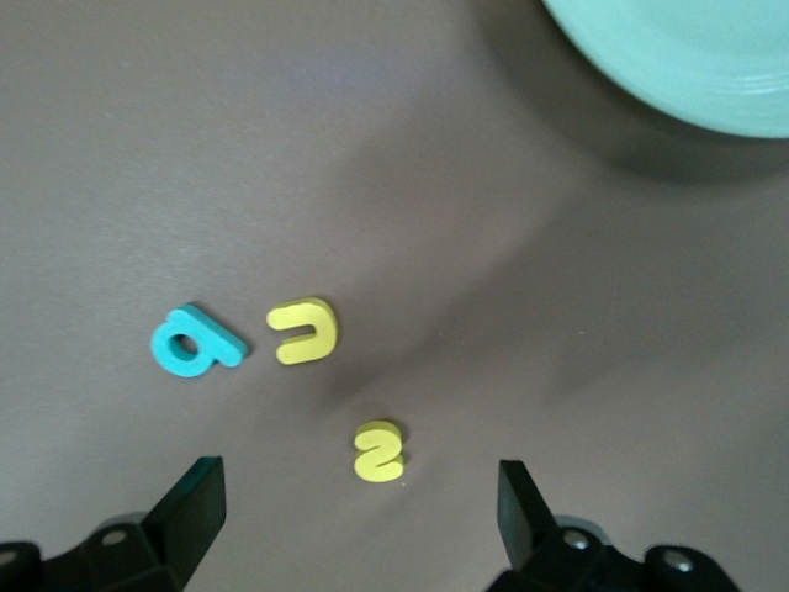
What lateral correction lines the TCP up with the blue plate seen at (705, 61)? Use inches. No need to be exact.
5 in right or so.

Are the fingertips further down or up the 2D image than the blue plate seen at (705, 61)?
In the 2D image, the fingertips appear further down.

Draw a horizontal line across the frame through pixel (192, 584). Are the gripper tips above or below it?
In the frame, the gripper tips are above pixel (192, 584).

